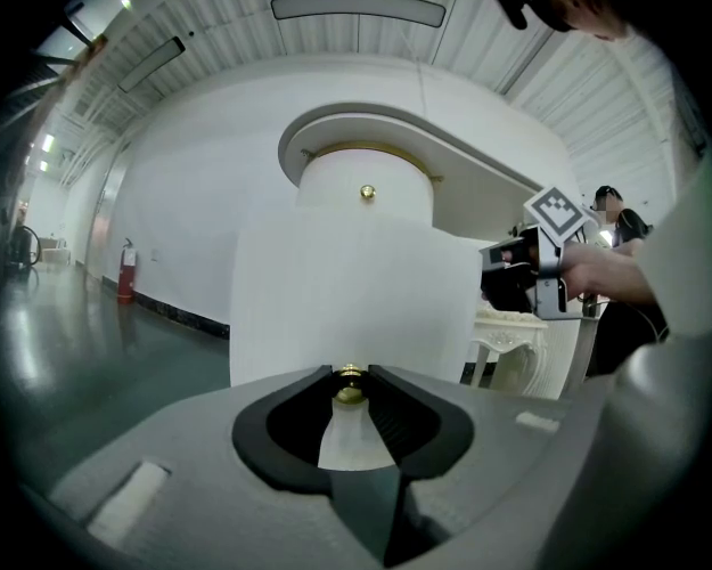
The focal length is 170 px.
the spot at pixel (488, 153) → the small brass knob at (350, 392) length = 0.498 m
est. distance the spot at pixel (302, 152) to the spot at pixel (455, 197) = 0.440 m
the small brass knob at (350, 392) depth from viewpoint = 0.099 m
